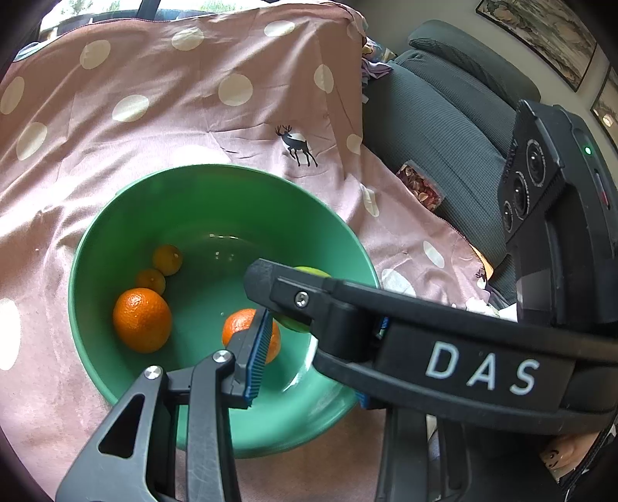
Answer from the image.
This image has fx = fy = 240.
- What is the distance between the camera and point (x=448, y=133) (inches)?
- 20.0 in.
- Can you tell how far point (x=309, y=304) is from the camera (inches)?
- 2.8 in.
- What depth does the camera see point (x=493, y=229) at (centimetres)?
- 45.8 cm.
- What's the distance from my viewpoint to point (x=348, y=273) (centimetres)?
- 19.0 cm.
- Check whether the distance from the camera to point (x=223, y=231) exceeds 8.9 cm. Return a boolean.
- True
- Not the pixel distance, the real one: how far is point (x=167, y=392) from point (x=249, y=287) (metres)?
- 0.055 m.
